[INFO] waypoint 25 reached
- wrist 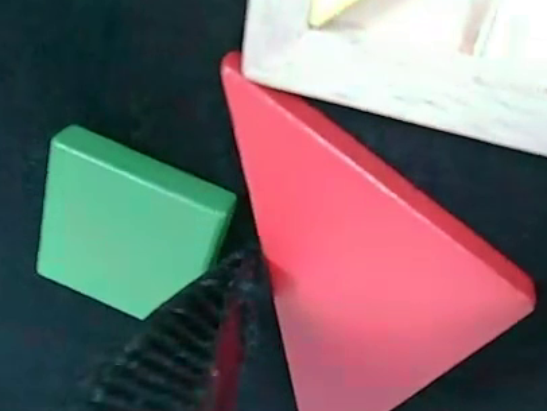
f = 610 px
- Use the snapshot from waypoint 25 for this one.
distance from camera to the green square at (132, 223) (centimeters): 12.7
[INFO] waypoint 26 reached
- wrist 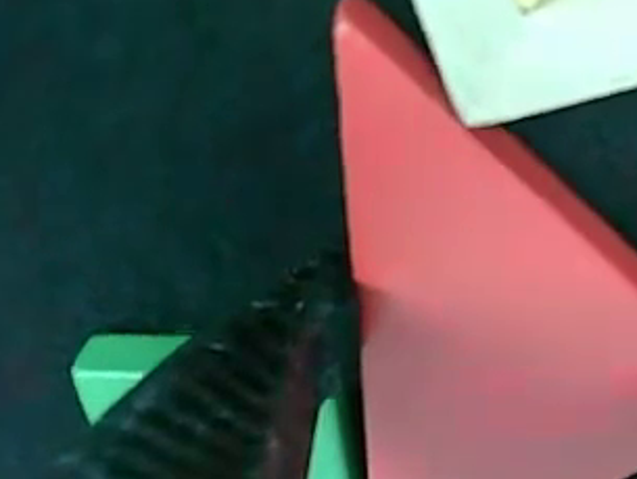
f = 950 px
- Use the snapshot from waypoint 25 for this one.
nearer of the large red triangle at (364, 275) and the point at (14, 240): large red triangle at (364, 275)
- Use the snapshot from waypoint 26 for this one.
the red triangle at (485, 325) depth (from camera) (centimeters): 11.3
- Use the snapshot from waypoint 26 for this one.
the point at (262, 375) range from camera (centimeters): 10.3
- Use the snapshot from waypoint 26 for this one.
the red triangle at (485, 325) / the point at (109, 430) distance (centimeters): 4.3
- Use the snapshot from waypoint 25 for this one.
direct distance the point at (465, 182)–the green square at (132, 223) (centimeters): 6.6
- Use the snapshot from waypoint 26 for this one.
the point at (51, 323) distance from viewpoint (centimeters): 13.7
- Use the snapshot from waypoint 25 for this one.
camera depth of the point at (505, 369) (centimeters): 12.9
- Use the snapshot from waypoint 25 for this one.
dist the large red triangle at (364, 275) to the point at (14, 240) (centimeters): 8.3
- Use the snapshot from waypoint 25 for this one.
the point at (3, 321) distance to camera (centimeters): 16.2
